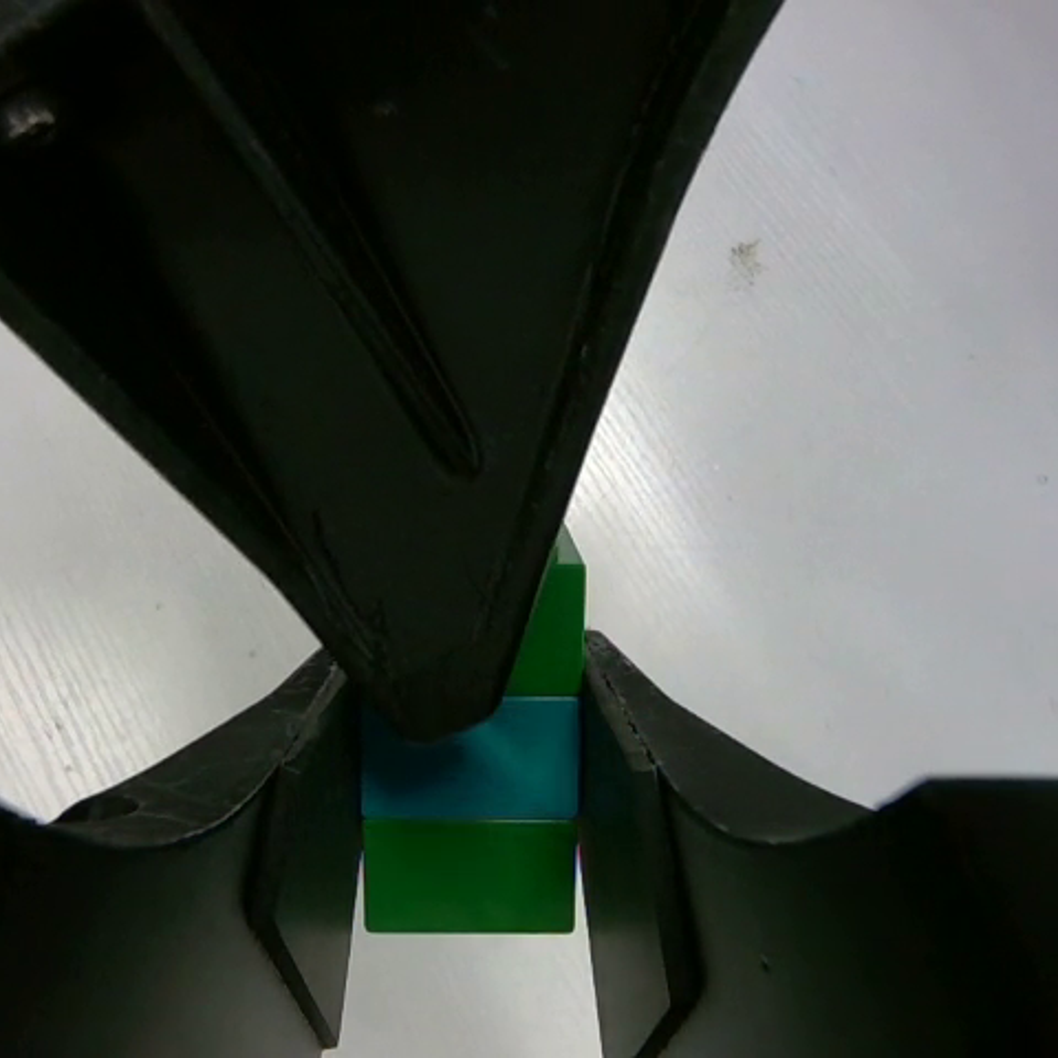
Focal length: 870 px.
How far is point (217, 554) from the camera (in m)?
0.321
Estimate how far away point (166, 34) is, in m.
0.060
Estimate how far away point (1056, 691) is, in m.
0.308
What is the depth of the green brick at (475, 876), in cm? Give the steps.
True size ≈ 3.1 cm
Endpoints: (364, 875), (573, 878)
Size in pixels = sqrt((573 - 364)^2 + (878 - 875)^2) = 209 px
Depth = focal length * true size / size in pixels = 870 * 3.1 / 209 = 12.9 cm
